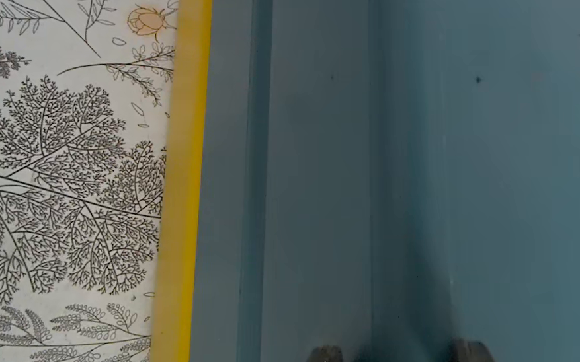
Input: Give me the range from the camera to point (257, 167). (Unit: centimetres) Number only.
Output: 15.6
Input: Give me the range from the camera to point (442, 128). (Unit: centimetres) Number only.
Output: 9.3
Input: Give me the range from the camera to point (5, 111). (Unit: centimetres) Number only.
Output: 26.2
Input: Give me the range from the camera to point (496, 57). (Unit: centimetres) Number only.
Output: 11.9
Input: Give me the range from the camera to point (489, 203). (Unit: centimetres) Number only.
Output: 11.3
Input: Give me the range from the camera to point (135, 6). (Unit: centimetres) Number only.
Output: 28.9
Input: Give the depth of point (161, 189) relative to the camera. (Unit: centimetres) Number only.
Output: 29.1
Input: dist point (496, 57) to point (257, 167)? (Unit: centimetres) Number only.
Output: 8.4
